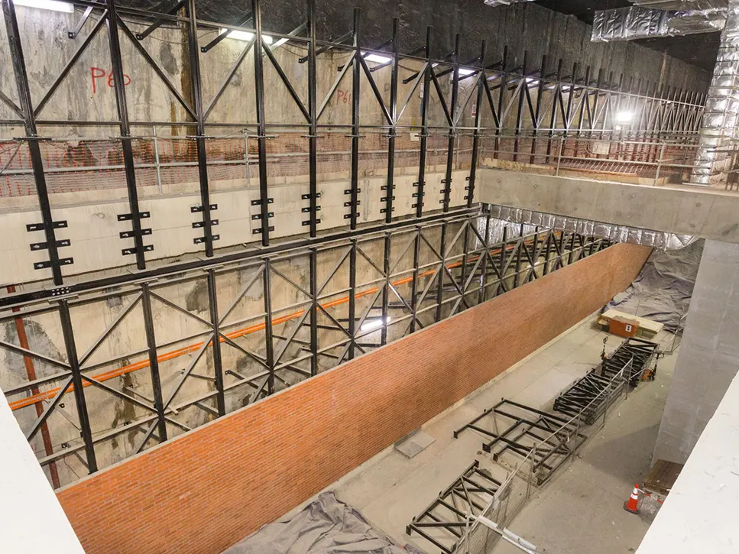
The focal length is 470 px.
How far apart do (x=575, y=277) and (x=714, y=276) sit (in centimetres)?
787

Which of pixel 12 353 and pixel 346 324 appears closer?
pixel 12 353

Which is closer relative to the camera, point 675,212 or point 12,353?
point 12,353

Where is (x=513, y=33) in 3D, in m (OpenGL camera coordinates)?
(3.81, 6.46, -12.51)

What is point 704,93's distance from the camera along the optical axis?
26984 millimetres

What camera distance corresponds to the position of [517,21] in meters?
12.6

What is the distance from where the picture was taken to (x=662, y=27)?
502 inches

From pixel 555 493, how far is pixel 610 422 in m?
3.36

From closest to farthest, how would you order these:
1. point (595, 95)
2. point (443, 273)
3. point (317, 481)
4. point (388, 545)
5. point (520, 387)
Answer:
point (388, 545), point (317, 481), point (443, 273), point (520, 387), point (595, 95)

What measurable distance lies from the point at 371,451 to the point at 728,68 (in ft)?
35.8

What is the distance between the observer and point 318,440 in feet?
28.8

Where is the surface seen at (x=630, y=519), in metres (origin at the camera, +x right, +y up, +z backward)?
(4.87, -4.52, -8.81)

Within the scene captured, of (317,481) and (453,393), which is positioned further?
(453,393)

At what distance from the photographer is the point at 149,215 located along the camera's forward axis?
6159mm

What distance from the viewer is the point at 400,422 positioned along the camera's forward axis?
10.5m

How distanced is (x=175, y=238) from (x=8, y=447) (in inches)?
197

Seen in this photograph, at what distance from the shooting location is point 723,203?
782 cm

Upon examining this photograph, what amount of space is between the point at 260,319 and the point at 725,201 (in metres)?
8.07

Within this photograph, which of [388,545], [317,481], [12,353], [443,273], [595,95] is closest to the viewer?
[12,353]

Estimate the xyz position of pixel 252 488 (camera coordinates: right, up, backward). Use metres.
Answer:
(-1.96, -3.55, -7.90)

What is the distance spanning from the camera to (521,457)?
1034cm

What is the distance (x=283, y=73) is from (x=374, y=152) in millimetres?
3334

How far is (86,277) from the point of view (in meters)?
6.29
